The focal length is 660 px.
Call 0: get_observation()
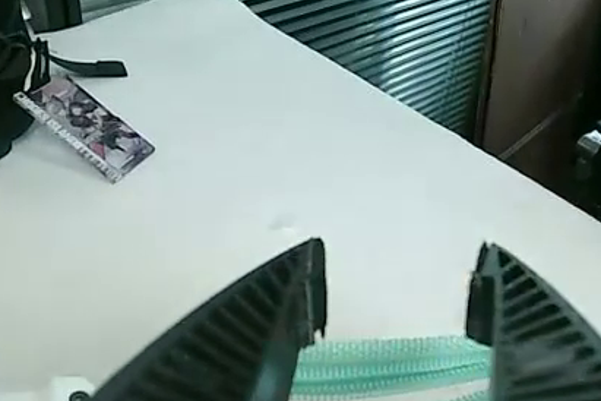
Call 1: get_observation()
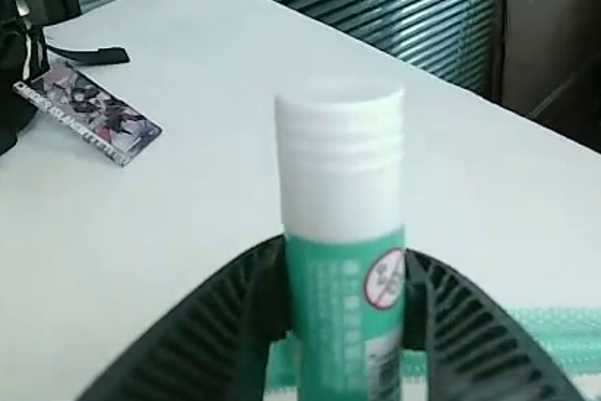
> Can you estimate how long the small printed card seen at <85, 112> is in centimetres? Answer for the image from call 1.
about 10.1 centimeters
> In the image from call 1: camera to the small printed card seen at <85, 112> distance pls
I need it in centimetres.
about 51.4 centimeters
